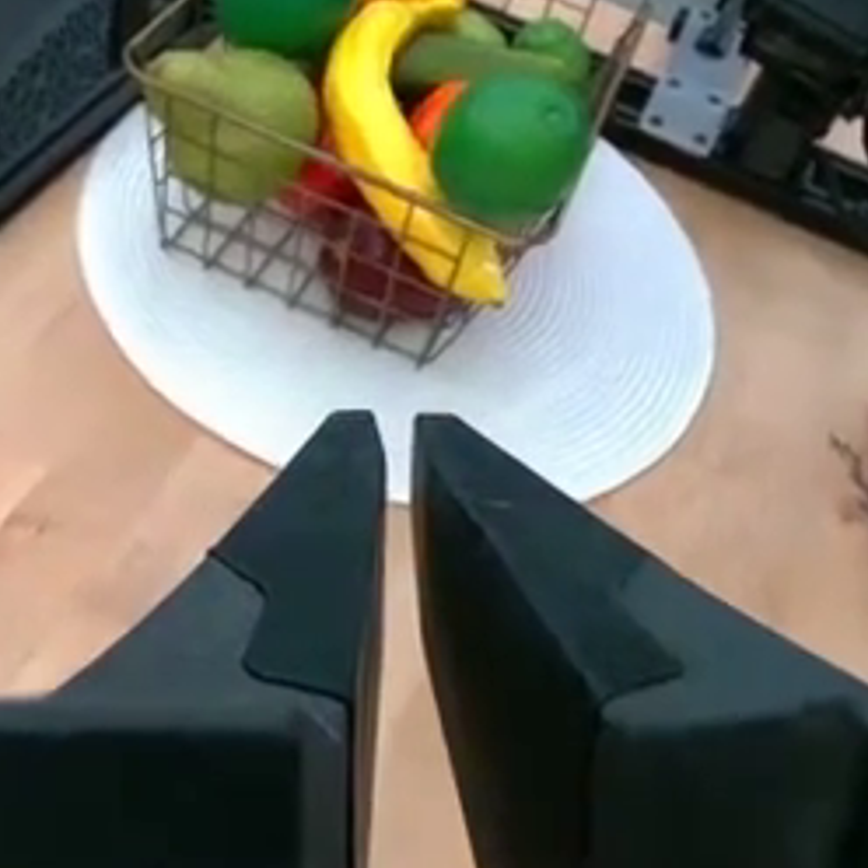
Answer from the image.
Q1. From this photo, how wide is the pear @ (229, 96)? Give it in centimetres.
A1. ~8.1 centimeters

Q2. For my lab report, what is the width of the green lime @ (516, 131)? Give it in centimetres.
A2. ~6.0 centimeters

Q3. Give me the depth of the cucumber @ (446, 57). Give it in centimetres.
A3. ~62.7 centimeters

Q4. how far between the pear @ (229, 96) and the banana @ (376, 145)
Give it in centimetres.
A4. ~7.6 centimeters

